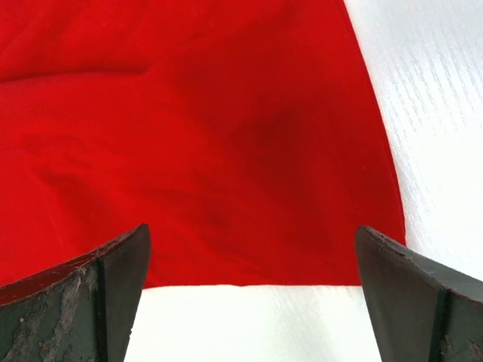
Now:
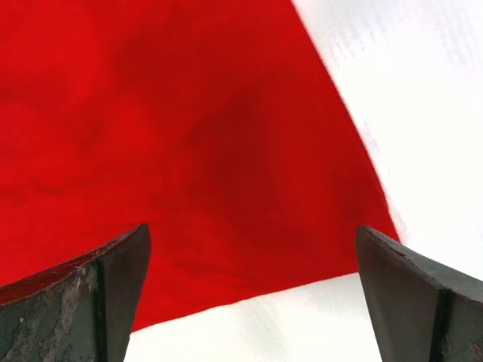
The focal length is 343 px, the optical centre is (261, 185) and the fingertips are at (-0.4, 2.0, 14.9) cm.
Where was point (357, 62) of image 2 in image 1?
[414, 85]
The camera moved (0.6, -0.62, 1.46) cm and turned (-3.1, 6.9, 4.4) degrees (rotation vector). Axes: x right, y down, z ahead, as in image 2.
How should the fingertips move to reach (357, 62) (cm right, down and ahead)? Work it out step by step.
Match in image 1: (414, 85)
Lens distortion: small
Without the rotation = (414, 85) rotated by (3.1, -6.9, -4.4) degrees = (361, 60)
Parallax in x = 361 − 357 = 4 px, too small to triangulate
Estimated depth ≈ 14.7 cm
Right of the camera = (x − centre x) × depth / focal length = (357 − 261) × 14.7 / 343 = 4.1 cm
Down from the camera = (y − centre y) × depth / focal length = (62 − 185) × 14.7 / 343 = -5.3 cm
Offset = (right, down, depth) − fingertips = (4.1, -5.3, 14.7) − (-0.4, 2.0, 14.9) = (4.5, -7.3, -0.2) cm
Would closing now pinch that exact spot? no
